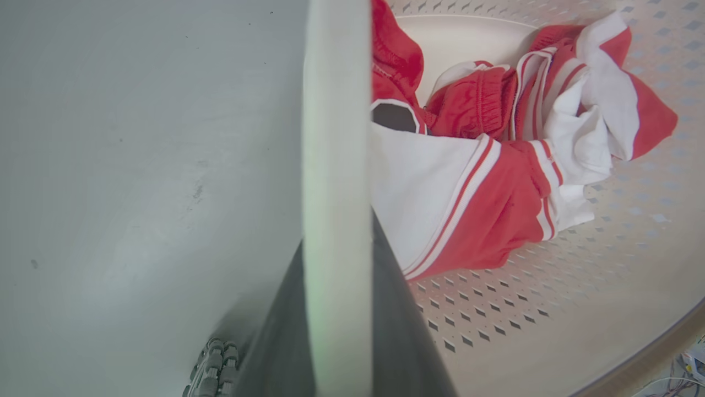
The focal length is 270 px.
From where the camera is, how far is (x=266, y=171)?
0.368 meters

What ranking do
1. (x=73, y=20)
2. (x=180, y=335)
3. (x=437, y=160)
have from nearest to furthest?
(x=437, y=160) < (x=73, y=20) < (x=180, y=335)

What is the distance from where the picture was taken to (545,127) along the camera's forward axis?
21.6 centimetres

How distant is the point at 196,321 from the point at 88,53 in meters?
0.370

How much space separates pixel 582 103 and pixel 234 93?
361 millimetres

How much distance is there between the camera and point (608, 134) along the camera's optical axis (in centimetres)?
20.9

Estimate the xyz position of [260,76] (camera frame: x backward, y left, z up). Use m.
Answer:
(-0.339, 0.114, 0.144)

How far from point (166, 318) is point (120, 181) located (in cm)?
19.8

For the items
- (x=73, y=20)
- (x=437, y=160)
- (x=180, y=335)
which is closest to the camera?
(x=437, y=160)

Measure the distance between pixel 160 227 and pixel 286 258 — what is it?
0.566 feet

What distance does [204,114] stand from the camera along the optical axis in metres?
0.336

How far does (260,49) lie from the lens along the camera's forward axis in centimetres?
33.2

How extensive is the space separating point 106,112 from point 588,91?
492 millimetres

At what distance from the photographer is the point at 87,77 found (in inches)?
11.69

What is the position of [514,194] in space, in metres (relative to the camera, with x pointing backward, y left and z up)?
(-0.211, -0.128, -0.004)

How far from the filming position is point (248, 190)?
0.369 metres

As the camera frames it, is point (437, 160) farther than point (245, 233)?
No

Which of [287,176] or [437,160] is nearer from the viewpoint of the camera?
[437,160]

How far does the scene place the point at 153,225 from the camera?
0.350 metres

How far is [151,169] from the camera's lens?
33.5 cm

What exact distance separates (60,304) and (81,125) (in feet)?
0.796

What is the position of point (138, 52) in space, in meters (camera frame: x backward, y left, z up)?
(-0.303, 0.247, 0.161)
